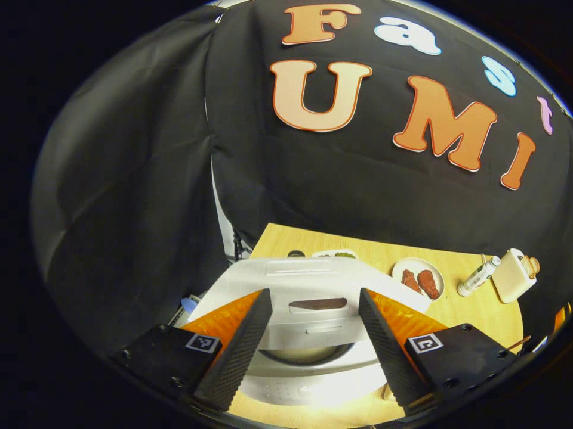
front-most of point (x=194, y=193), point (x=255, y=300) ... point (x=255, y=300)
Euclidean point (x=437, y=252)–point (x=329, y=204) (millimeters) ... 500
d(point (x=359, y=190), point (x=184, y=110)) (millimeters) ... 736
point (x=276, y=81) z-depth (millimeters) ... 499
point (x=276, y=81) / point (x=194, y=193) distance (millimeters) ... 582
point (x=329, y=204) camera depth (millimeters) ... 729
